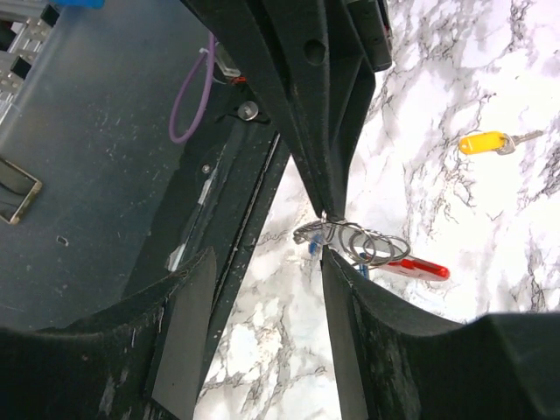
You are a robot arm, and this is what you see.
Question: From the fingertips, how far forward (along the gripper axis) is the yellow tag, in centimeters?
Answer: 23.5 cm

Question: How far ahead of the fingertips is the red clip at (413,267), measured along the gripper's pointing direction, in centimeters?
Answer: 1.9 cm

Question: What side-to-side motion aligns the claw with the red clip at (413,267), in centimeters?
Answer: 8.0 cm right

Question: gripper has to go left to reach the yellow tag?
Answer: nope

